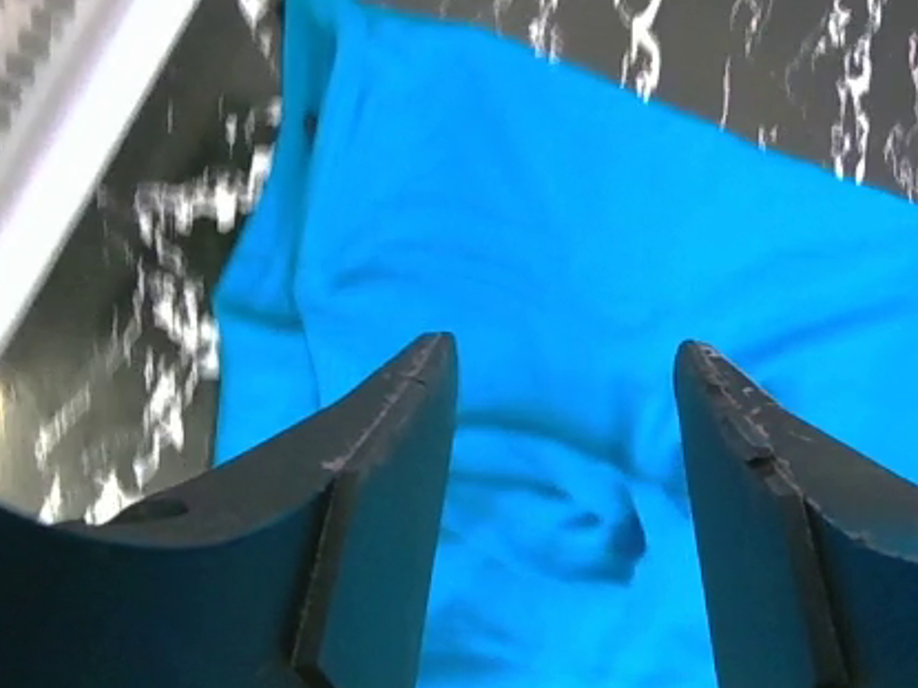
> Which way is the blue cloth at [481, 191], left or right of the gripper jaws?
left
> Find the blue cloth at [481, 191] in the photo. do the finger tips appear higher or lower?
lower
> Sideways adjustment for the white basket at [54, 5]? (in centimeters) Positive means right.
-18.7
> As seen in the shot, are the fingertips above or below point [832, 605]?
above
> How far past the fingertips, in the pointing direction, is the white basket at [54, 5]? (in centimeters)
18.4
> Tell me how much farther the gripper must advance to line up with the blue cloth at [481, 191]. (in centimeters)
18.2
